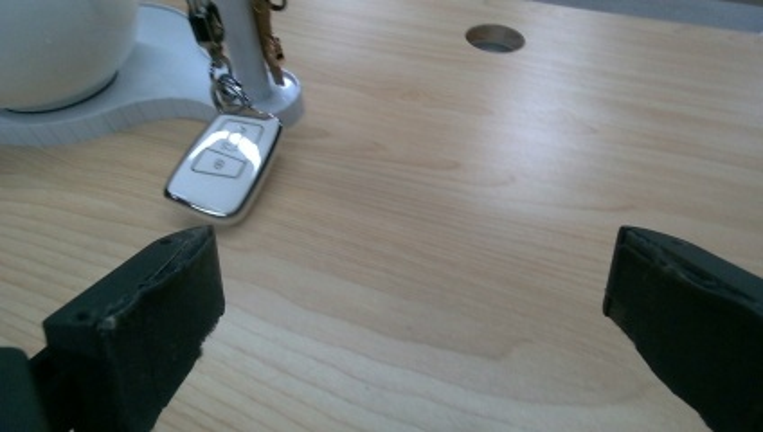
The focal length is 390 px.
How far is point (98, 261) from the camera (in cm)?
18.8
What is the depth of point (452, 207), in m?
0.212
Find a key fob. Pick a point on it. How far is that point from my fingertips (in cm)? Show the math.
Where the fingertips would meet: at (411, 238), depth ≈ 11.2 cm
Key fob: at (220, 171), depth ≈ 19.6 cm
Forward = object depth − fingertip depth = 19.6 − 11.2 = 8.4 cm
Right of the fingertips ≈ -8.9 cm
Down from the fingertips ≈ -2.8 cm
Total distance = √(forward² + right² + down²) = √(8.4² + (-8.9)² + (-2.8)²) = 12.6 cm
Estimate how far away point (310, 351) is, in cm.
16.3
